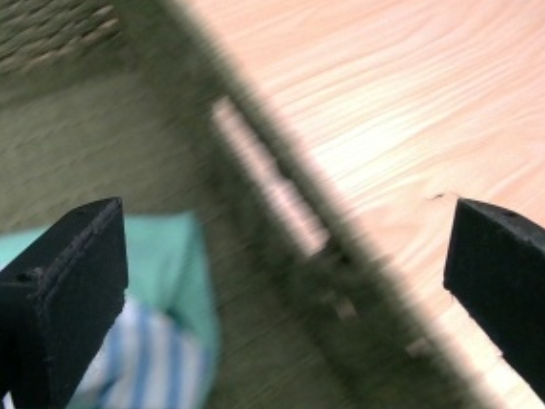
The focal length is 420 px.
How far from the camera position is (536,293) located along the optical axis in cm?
7.5

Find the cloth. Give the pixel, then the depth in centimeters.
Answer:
[150, 346], 17.7 centimeters

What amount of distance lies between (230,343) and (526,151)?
24.9 centimetres

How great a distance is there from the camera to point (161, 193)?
0.250 m

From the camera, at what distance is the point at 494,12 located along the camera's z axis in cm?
37.3

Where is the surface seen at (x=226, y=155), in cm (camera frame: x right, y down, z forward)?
(-2.3, -2.4, 20.2)

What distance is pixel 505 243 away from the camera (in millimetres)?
82

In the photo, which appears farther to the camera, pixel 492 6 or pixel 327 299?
pixel 492 6

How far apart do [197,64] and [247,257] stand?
11.4 cm

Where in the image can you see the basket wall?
[295, 224]

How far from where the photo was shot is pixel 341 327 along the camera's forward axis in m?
0.175

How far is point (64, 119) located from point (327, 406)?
0.234 meters

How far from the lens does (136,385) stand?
0.168 meters

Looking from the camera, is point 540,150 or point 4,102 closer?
point 4,102

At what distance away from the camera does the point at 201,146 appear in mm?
237

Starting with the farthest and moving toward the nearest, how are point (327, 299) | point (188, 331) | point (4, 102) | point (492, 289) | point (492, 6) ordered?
point (492, 6), point (4, 102), point (188, 331), point (327, 299), point (492, 289)

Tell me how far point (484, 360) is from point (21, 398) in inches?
9.40

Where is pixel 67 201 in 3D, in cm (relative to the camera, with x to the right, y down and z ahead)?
(-12.2, -0.2, 24.0)

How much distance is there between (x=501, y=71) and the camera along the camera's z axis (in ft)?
1.116
